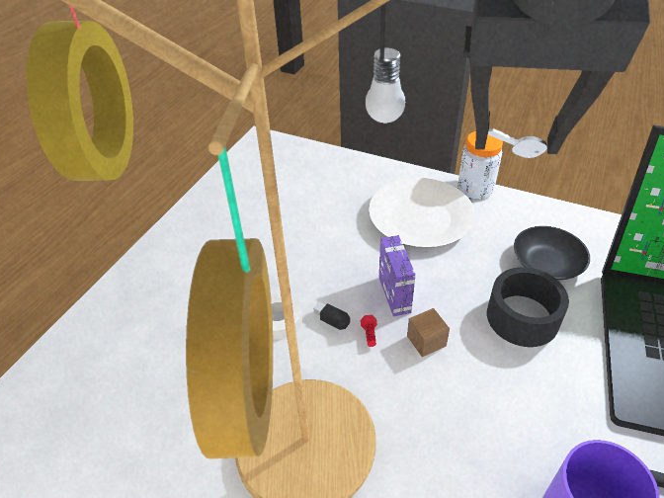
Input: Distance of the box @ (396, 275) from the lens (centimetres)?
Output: 68.9
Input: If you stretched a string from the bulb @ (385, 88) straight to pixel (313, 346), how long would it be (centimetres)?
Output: 42.6
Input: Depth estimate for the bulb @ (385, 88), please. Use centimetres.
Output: 35.9
